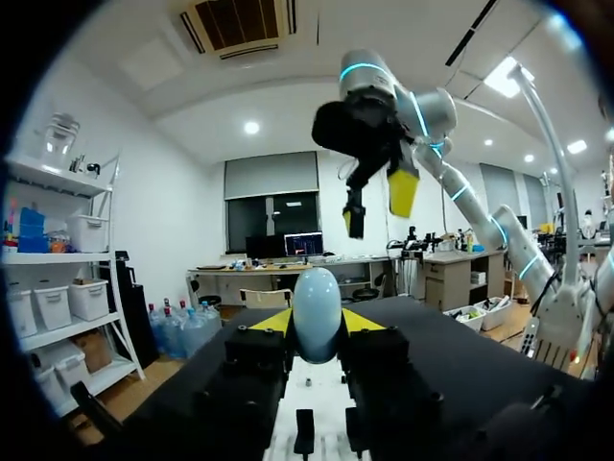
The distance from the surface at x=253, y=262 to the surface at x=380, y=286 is 155 centimeters.
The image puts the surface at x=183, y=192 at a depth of 234 centimeters.
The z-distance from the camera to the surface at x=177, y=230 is 218 centimeters.
